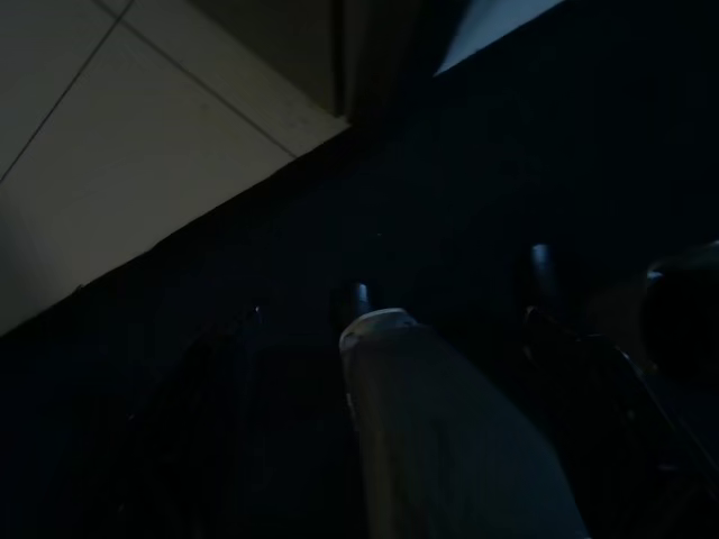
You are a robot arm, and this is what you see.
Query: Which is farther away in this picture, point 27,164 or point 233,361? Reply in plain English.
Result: It's point 27,164.
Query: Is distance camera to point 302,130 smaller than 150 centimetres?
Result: Yes.
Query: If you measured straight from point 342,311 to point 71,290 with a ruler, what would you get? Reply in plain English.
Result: Estimated: 41.6 centimetres.
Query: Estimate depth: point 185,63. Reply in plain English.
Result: Its depth is about 64.6 centimetres.
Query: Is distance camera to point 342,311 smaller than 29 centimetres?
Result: No.
